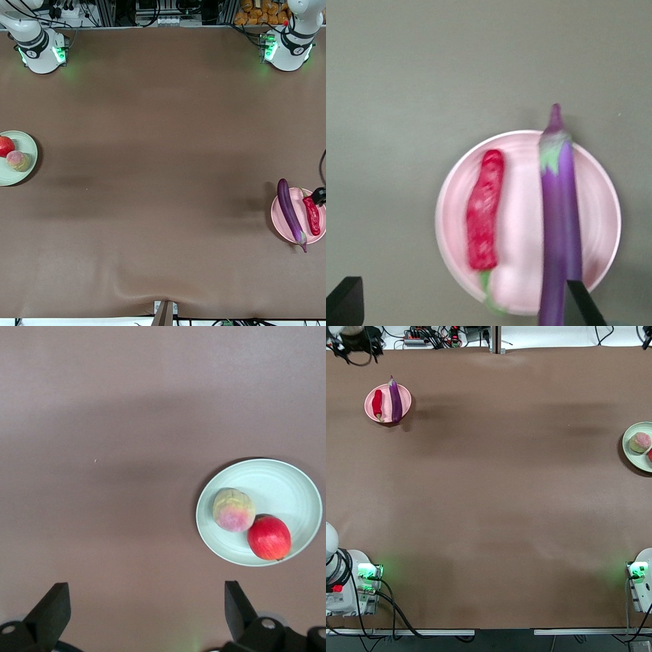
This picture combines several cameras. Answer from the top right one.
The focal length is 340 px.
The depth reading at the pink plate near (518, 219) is 0.398 m.
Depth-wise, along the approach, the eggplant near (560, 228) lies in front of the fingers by 0.163 m.
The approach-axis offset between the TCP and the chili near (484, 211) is 0.213 m.
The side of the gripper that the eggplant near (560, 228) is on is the right.
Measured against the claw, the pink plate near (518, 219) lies right.
